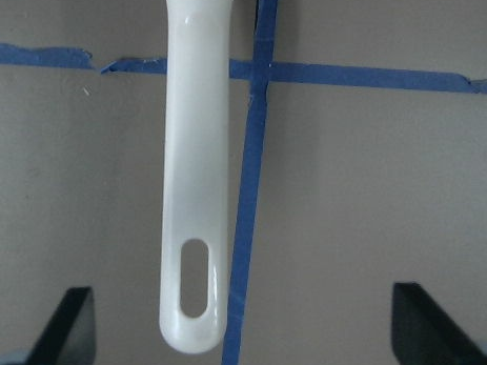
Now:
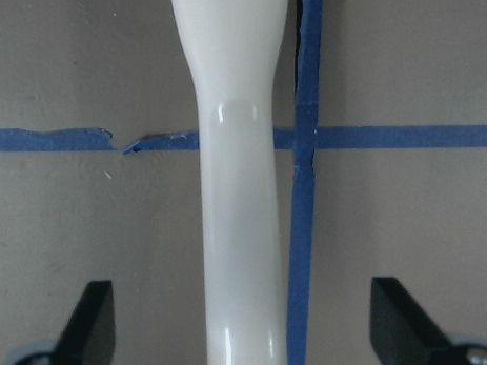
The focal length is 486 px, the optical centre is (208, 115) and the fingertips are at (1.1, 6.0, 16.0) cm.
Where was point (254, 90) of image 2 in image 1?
[216, 6]
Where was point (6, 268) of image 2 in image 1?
out of view
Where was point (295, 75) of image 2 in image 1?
[255, 13]
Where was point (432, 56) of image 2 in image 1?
[374, 5]
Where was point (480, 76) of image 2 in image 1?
[413, 27]
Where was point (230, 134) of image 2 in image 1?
[193, 42]
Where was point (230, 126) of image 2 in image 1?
[194, 36]
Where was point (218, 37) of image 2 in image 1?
out of view
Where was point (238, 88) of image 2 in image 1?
[203, 4]
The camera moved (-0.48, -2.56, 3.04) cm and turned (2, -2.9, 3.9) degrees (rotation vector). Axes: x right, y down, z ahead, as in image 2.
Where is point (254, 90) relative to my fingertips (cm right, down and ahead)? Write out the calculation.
Match in image 1: (216, 6)
Lens distortion: small
With the camera's turn undone = (216, 6) rotated by (-2, 2.9, -3.9) degrees = (234, 22)
Shift in y = 22 − 90 = -68 px
Pixels from centre = 22 − 115 = -93 px
Depth = (focal length × move down − pixels from centre × move ahead) ÷ shift = (486 × (-2.56) − (-93) × 3.04) ÷ (-68) = (-1244.16 − (-282.72)) ÷ (-68) = -961.44 ÷ (-68) = 14.1 cm
Right of the camera = (x − centre x) × depth ÷ focal length = (254 − 208) × 14.1 ÷ 486 = 1.3 cm
Down from the camera = (y − centre y) × depth ÷ focal length = (90 − 115) × 14.1 ÷ 486 = -0.7 cm
From the fingertips = (right, down, depth) − fingertips = (1.3, -0.7, 14.1) − (1.1, 6.0, 16.0) = (0.2, -6.7, -1.9) cm
If I closed now, would that point be between the fingertips? no
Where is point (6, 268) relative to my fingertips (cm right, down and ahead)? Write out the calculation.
Match in image 1: out of view, so can't triangulate
Estimated depth ≈ 22.0 cm
Right of the camera = (x − centre x) × depth ÷ focal length = (6 − 208) × 22.0 ÷ 486 = -9.1 cm
Down from the camera = (y − centre y) × depth ÷ focal length = (268 − 115) × 22.0 ÷ 486 = 6.9 cm
From the fingertips = (right, down, depth) − fingertips = (-9.1, 6.9, 22.0) − (1.1, 6.0, 16.0) = (-10.2, 0.9, 6.0) cm
If I closed now, would that point be between the fingertips? no
